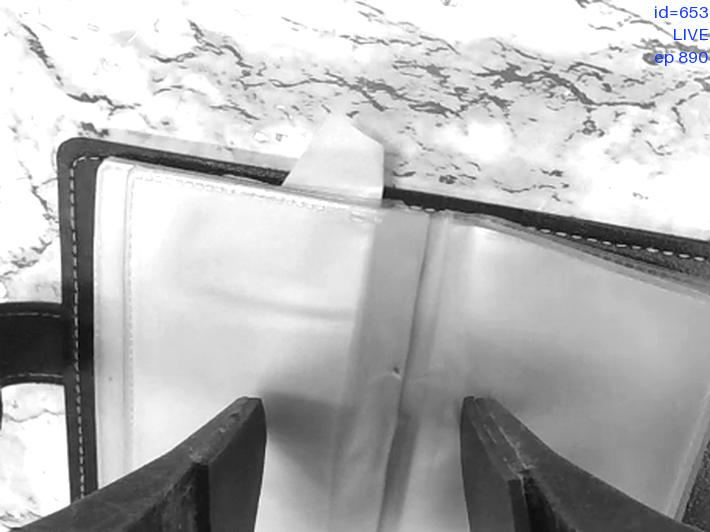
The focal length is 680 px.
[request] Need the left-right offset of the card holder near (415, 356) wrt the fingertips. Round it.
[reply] 1 centimetre right.
